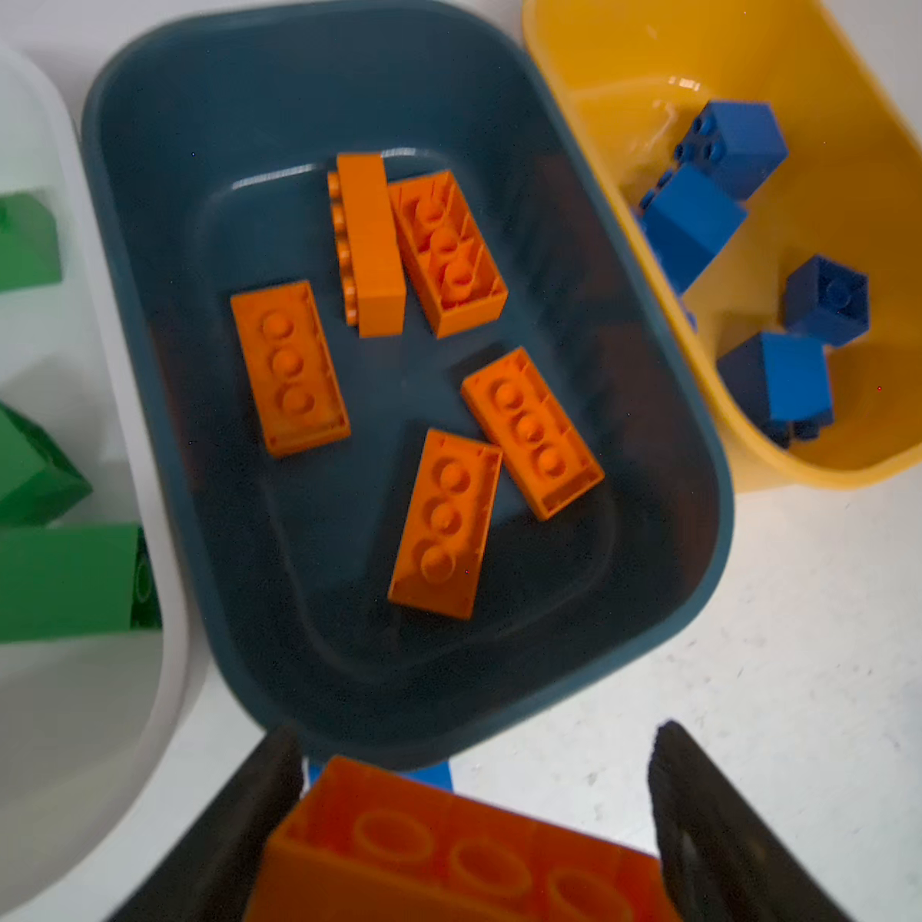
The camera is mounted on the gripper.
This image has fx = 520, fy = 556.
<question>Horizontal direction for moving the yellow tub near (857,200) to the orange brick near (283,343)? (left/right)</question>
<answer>left</answer>
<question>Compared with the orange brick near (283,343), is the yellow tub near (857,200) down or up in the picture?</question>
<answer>up</answer>
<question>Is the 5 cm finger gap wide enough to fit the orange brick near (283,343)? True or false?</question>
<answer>true</answer>
